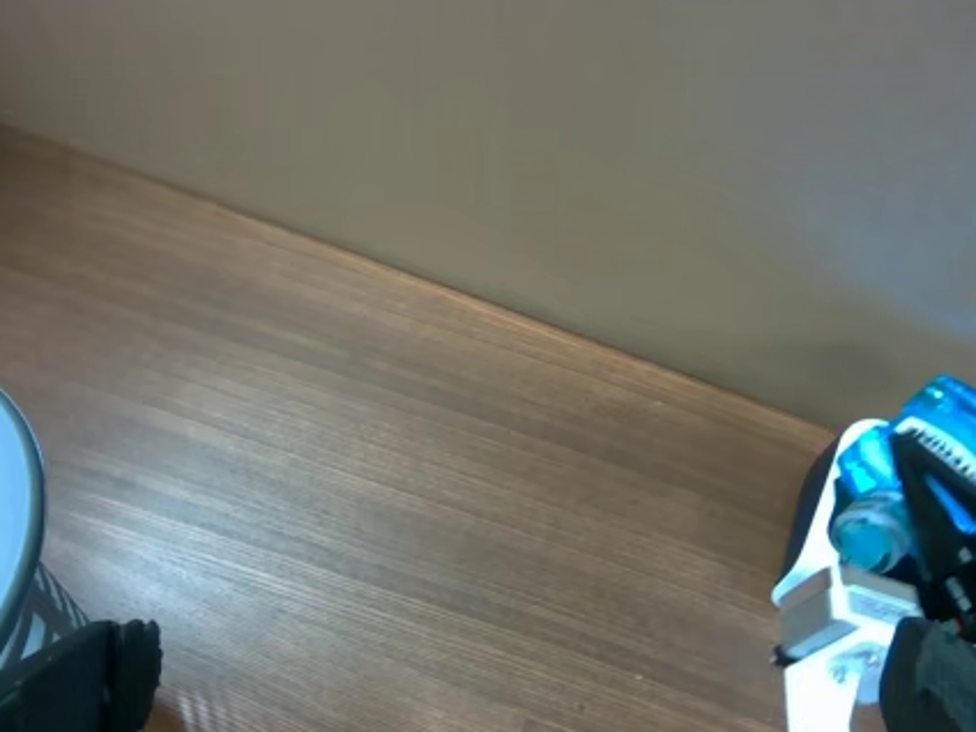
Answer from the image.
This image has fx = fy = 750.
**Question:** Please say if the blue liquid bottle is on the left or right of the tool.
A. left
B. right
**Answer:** B

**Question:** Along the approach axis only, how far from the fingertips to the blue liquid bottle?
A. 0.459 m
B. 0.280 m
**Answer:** B

